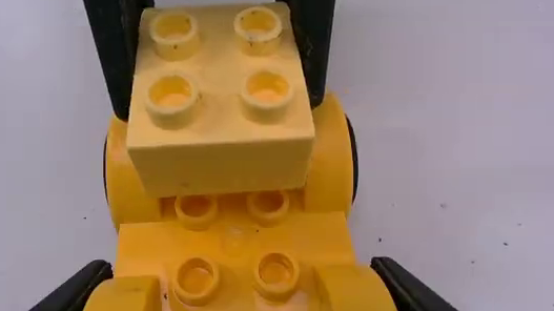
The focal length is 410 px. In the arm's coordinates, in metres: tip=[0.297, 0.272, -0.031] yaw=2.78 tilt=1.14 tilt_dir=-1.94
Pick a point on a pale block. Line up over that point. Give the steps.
Pale block: at (221, 167)
Spot straight below the gripper: (246, 282)
Gap right in the image ~ -0.005 m
Gap up in the image ~ 0.010 m
Image right, in the arm's axes = (cos(yaw), sin(yaw)) = (cos(2.78), sin(2.78)) = (-0.935, 0.354)
Image up, in the arm's axes = (-sin(yaw), cos(yaw)) = (-0.354, -0.935)
Move = gap right * image right + gap up * image up = -0.005 * (-0.935, 0.354) + 0.010 * (-0.354, -0.935) = (0.001, -0.011) m
Target = tip + move = (0.297, 0.272) + (0.001, -0.011) = (0.298, 0.261) m
Length of the move = sqrt(0.001**2 + (-0.011)**2) = 0.011 m
Lined up to begin with (within 0.02 m)? 0.011 < 0.02, so yes
